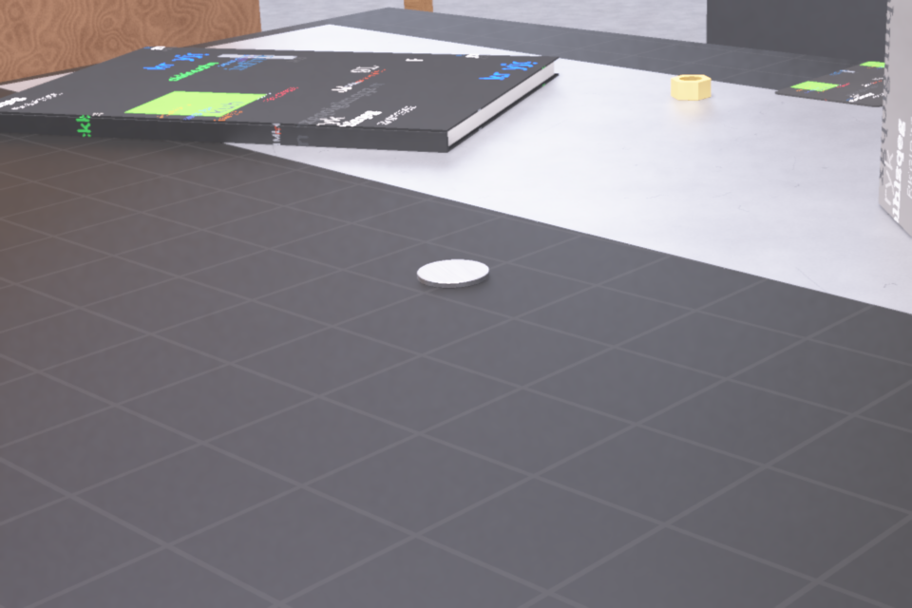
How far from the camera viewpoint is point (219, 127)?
68.1 centimetres

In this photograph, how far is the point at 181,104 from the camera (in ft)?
2.354

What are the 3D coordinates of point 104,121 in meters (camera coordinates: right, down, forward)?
(-0.155, -0.081, 0.700)

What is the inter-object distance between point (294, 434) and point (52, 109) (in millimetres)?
379

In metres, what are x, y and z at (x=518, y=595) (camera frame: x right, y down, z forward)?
(0.012, 0.057, 0.310)

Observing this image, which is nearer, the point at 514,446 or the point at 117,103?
the point at 514,446

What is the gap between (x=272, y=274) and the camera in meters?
0.509

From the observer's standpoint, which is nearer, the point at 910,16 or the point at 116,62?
the point at 910,16

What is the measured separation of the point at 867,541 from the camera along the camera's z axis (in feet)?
1.066

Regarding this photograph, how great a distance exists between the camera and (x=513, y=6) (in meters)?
5.053

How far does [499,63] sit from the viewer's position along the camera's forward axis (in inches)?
30.58

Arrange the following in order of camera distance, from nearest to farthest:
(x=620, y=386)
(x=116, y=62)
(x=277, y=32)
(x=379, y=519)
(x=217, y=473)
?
(x=379, y=519) → (x=217, y=473) → (x=620, y=386) → (x=116, y=62) → (x=277, y=32)

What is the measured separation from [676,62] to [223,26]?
0.418m

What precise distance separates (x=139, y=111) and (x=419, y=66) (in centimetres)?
14.6

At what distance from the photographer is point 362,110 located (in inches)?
27.08

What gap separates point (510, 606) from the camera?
0.306 m

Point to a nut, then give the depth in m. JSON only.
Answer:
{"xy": [691, 87], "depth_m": 0.720}

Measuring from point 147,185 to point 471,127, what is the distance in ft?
0.470
